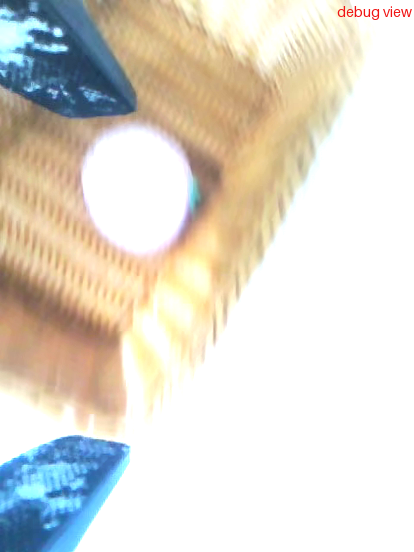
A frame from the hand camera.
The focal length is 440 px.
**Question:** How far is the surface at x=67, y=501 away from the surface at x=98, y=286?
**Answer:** 0.175 meters

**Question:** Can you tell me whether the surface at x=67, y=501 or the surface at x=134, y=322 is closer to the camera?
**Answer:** The surface at x=67, y=501

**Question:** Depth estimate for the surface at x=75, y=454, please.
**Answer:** 0.112 meters

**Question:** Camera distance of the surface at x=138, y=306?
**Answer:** 0.263 meters

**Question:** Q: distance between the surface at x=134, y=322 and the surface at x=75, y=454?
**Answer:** 0.147 meters

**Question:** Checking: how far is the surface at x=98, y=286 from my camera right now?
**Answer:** 0.259 meters

